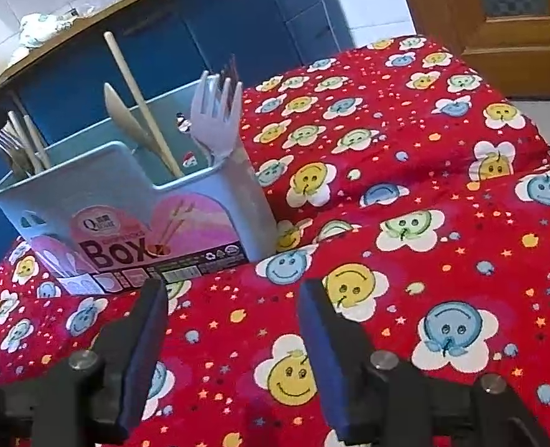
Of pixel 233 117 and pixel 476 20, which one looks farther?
pixel 476 20

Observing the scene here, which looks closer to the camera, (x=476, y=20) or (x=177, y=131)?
(x=177, y=131)

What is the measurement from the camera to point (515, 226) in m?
0.17

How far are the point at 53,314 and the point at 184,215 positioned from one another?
6.34 inches

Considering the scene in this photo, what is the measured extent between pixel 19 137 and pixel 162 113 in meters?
0.14

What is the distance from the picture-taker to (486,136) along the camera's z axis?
0.791 feet

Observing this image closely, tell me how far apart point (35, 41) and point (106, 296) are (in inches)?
27.05

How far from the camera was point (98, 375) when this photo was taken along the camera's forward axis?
0.239 feet

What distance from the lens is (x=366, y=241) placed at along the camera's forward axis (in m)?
0.21

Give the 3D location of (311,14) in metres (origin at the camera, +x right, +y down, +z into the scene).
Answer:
(0.150, -0.746, 1.228)

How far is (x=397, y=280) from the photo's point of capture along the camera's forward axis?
186 mm

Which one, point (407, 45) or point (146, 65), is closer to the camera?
point (407, 45)

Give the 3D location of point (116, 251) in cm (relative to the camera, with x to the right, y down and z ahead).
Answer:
(-10.6, 2.0, 24.2)

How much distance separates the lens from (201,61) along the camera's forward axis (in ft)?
3.03

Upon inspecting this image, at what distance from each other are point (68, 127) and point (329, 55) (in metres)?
1.00

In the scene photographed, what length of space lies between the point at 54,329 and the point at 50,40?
0.63m

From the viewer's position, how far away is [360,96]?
356mm

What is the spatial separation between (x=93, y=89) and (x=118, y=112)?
2.008ft

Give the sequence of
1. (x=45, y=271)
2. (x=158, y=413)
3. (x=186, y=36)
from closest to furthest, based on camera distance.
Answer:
1. (x=158, y=413)
2. (x=45, y=271)
3. (x=186, y=36)

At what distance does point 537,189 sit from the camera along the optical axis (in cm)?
18.2

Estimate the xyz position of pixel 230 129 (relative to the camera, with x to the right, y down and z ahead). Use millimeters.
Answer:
(-21, -46, 183)

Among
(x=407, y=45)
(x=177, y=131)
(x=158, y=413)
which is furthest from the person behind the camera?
(x=407, y=45)

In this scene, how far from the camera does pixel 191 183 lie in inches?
8.32
